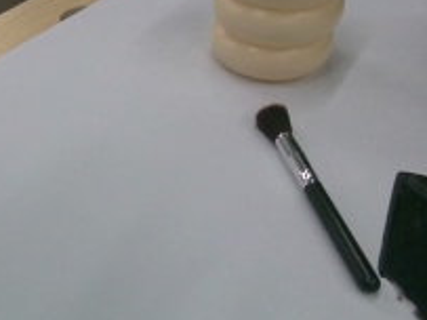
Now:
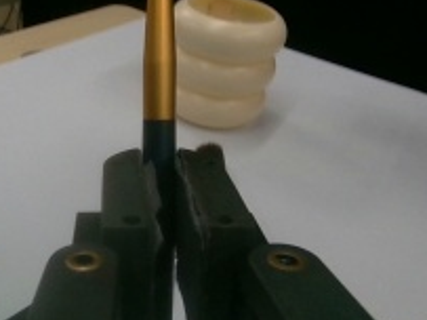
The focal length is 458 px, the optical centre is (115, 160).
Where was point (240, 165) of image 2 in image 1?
[308, 123]
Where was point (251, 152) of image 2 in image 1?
[318, 105]
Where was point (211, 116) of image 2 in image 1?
[270, 69]
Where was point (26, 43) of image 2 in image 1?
[63, 0]
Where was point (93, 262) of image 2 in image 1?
on the gripper
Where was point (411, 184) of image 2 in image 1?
out of view
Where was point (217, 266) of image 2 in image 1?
on the gripper
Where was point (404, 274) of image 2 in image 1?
out of view
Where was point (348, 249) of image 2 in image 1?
out of view
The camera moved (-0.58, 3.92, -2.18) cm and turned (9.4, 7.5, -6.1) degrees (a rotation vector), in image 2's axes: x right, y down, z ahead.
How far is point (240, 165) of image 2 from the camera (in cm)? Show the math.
Same point in image 1: (308, 123)
Lens distortion: small
Without the rotation = (308, 123) rotated by (-9.4, -7.5, 6.1) degrees = (240, 215)
Parallax in y = 215 - 165 = 50 px
Pixels from centre = 215 - 160 = 55 px
Depth = (focal length * move down - pixels from centre * move ahead) / parallax = (458 * 3.92 - 55 * (-2.18)) / 50 = (1795.36 - (-119.9)) / 50 = 1915.26 / 50 = 38.3 cm
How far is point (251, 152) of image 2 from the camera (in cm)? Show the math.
Same point in image 1: (318, 105)
Lens distortion: small
Without the rotation = (318, 105) rotated by (-9.4, -7.5, 6.1) degrees = (250, 199)
Parallax in y = 199 - 152 = 47 px
Pixels from centre = 199 - 160 = 39 px
Depth = (focal length * move down - pixels from centre * move ahead) / parallax = (458 * 3.92 - 39 * (-2.18)) / 47 = (1795.36 - (-85.02)) / 47 = 1880.38 / 47 = 40.0 cm
